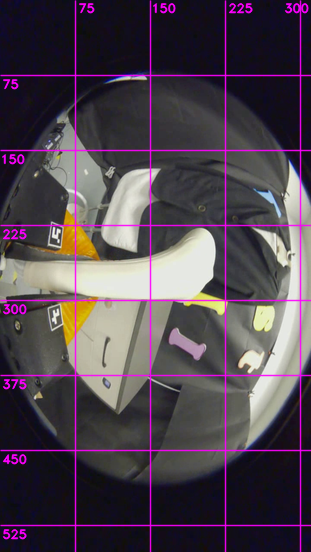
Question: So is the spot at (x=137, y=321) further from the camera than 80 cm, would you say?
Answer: no

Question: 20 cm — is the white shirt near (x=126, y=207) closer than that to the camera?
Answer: no

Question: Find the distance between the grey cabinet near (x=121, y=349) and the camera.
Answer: 35.2 cm

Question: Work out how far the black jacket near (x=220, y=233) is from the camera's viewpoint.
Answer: 35.8 cm

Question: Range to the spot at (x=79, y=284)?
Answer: 9.7 cm

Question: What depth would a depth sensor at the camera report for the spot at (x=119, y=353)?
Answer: 35.2 cm

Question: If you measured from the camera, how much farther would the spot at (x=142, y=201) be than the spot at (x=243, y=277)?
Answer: 9.8 cm

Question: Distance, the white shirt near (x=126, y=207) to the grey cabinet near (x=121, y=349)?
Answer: 47.5 cm

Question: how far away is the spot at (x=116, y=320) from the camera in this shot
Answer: 36.8 cm

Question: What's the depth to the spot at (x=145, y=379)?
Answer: 57.3 cm

